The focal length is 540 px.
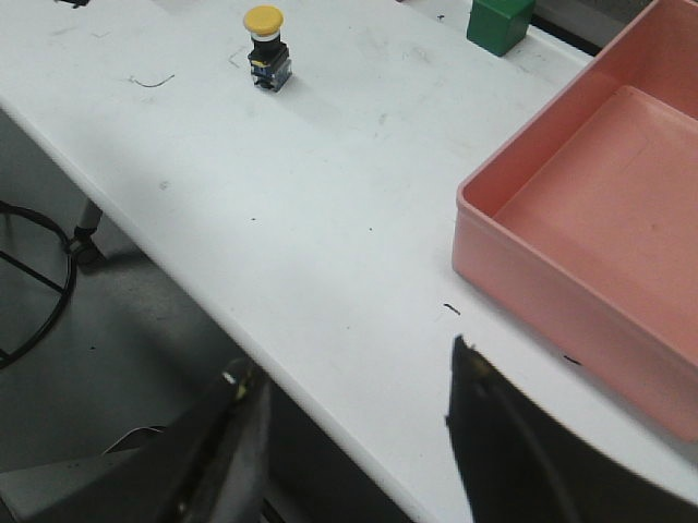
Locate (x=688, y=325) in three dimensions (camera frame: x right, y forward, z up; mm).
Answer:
(269, 425, -60)

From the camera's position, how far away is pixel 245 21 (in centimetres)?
51.3

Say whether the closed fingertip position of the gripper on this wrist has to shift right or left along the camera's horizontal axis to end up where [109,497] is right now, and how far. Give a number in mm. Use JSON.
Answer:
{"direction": "left", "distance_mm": 32}

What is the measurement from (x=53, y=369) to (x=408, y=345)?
103.2cm

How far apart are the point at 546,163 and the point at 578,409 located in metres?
0.226

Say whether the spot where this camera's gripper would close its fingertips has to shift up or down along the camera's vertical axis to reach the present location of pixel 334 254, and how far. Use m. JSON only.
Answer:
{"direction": "up", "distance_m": 0.027}

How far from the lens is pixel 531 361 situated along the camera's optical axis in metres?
0.417

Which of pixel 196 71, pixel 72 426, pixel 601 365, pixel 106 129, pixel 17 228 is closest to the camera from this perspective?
pixel 601 365

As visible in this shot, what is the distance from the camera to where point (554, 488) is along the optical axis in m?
0.065

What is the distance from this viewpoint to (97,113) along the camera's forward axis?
0.552m

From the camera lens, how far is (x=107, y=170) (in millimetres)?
514

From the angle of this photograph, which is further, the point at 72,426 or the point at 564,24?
the point at 72,426

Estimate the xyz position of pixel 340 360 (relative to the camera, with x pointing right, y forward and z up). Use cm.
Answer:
(-0.4, 41.8, -8.7)

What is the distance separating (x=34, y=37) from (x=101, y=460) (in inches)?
21.83

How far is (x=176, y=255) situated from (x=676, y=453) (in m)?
0.414

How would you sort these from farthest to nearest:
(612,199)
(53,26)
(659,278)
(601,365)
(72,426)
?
(72,426) > (53,26) > (612,199) > (659,278) > (601,365)

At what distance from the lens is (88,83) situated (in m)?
0.574

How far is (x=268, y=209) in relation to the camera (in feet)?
1.613

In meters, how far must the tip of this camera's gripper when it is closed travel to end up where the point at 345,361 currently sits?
0.306

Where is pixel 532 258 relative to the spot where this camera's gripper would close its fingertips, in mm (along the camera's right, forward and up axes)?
(119, 236, 25)

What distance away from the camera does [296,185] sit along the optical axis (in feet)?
1.658

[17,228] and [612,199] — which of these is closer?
[612,199]

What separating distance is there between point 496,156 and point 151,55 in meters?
0.412

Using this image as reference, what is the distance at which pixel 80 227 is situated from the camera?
4.137ft

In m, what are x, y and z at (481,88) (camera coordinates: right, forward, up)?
(0.143, 0.567, 0.168)

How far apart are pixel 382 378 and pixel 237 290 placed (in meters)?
0.140

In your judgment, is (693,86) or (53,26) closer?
(693,86)
